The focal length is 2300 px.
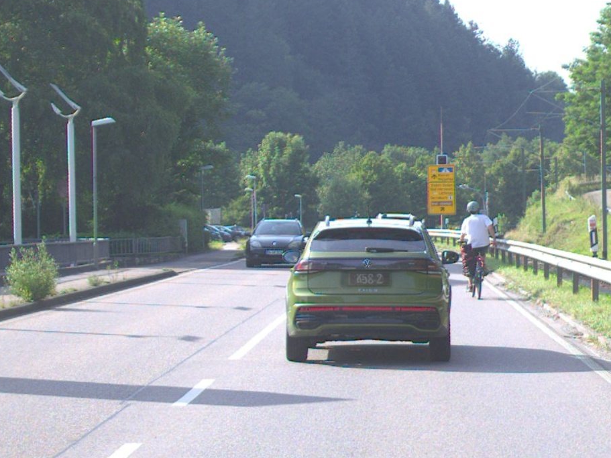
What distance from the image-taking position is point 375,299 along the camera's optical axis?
74.4ft

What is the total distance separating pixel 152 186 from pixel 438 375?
58.4 m

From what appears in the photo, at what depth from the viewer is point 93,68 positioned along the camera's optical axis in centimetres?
7577

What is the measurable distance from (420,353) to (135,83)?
51505 millimetres

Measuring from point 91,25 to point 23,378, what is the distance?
55939 millimetres

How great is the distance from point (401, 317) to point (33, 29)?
177 ft

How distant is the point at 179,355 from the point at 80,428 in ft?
27.7

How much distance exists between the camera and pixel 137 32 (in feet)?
255

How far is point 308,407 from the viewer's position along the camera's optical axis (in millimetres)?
18058

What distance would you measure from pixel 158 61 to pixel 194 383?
6012 centimetres

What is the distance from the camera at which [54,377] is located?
70.0ft

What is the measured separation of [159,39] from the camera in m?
79.9

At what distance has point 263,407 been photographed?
1817cm

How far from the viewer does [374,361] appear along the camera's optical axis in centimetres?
2378

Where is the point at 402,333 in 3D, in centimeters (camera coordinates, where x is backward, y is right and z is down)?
(-2265, 95, 102)

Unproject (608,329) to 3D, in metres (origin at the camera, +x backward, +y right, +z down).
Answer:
(-29.03, 3.85, 1.27)

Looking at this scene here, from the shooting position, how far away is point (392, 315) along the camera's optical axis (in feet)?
74.1

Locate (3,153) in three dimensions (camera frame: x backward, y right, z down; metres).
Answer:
(-75.07, -9.75, -2.40)
